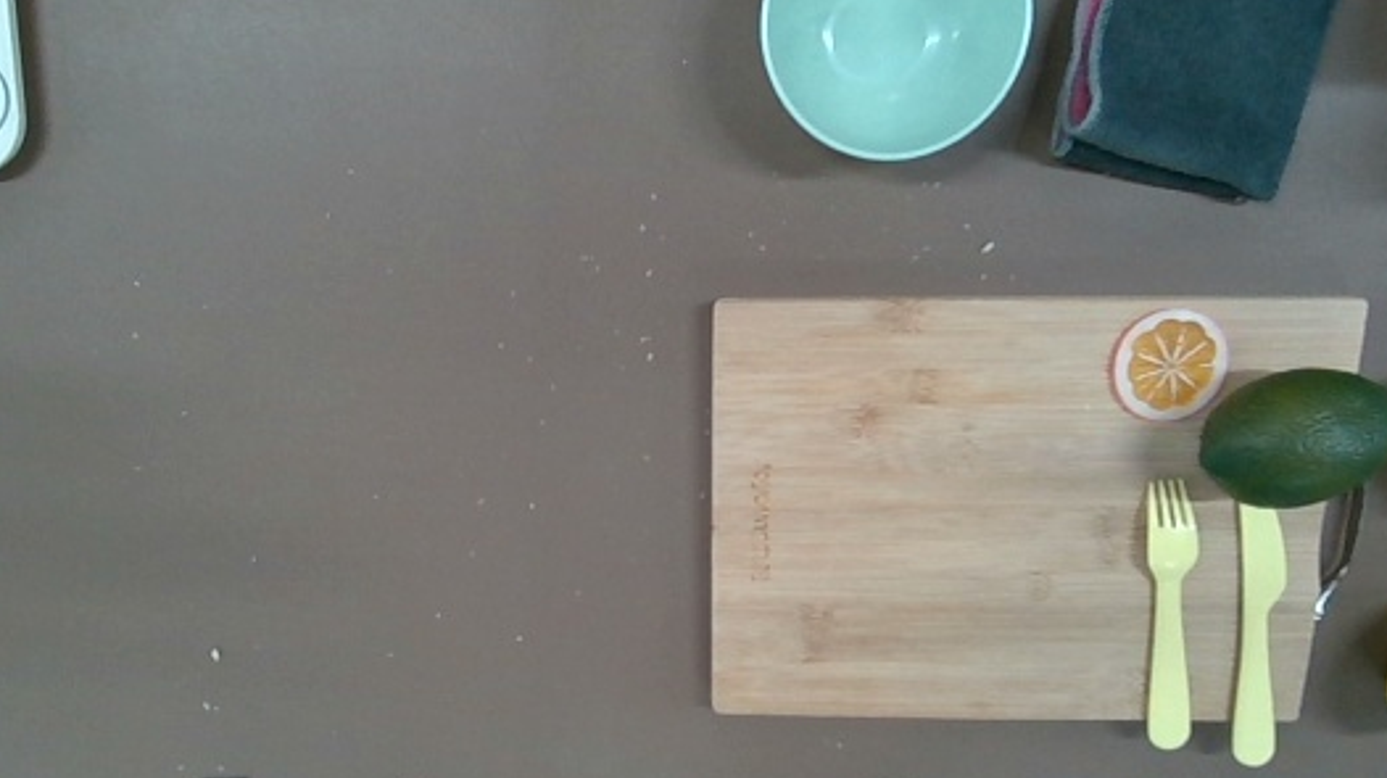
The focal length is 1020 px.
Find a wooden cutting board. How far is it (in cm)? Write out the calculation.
Location: (932, 468)
Endpoints: (1038, 299), (1038, 718)
Span in the image = 718 - 299 = 419 px
True span ~ 23.6 cm
Distance = focal length * true span / span in the image = 1020 * 23.6 / 419 = 57.5 cm
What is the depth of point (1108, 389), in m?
0.524
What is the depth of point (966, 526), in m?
0.549
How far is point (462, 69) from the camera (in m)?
0.522
